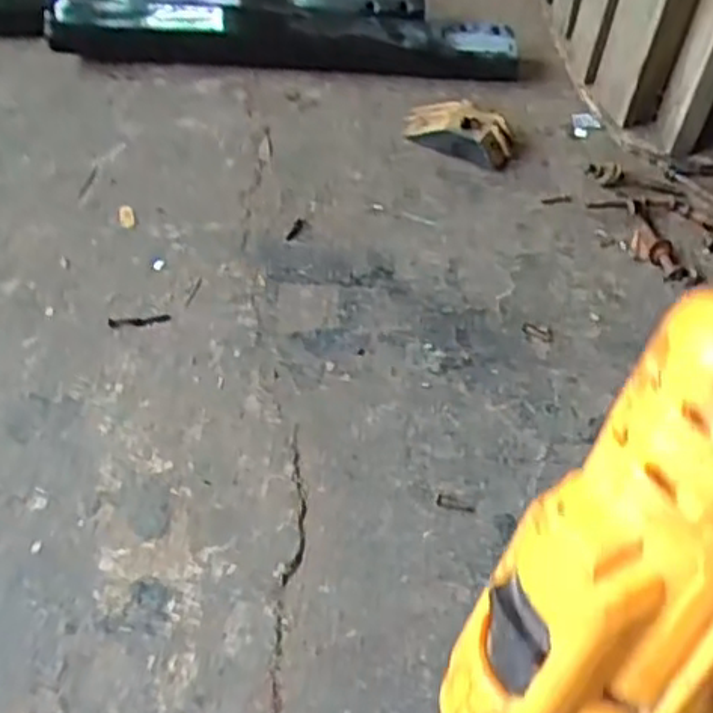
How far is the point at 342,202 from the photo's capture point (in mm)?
699

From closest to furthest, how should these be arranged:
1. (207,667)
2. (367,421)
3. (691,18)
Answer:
(207,667), (367,421), (691,18)

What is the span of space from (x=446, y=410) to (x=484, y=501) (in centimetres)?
7.0

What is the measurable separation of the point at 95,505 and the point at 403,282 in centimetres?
27.0

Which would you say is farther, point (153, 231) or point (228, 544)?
point (153, 231)

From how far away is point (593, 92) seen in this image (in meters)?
0.778

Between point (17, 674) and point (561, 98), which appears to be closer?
point (17, 674)

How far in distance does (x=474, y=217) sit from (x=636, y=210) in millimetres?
135

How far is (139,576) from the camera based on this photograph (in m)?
0.507

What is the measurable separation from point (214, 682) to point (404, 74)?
579 millimetres

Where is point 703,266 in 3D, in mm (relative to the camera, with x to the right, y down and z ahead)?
(271, -71, 662)

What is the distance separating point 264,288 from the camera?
2.094 feet

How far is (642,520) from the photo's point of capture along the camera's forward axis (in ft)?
0.500

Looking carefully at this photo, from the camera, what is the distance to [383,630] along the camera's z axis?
19.30 inches

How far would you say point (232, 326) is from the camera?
614mm

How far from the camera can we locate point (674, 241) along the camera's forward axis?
67.6 centimetres

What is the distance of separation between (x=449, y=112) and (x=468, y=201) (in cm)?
8.8

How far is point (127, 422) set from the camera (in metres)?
0.569

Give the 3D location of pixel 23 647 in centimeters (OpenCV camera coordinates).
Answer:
(-18.3, 16.0, 48.5)

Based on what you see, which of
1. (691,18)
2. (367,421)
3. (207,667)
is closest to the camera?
(207,667)

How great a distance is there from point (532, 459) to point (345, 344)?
15.3 cm

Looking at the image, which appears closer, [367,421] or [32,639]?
[32,639]

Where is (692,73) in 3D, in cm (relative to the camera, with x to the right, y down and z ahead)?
(26.3, -22.2, 65.7)
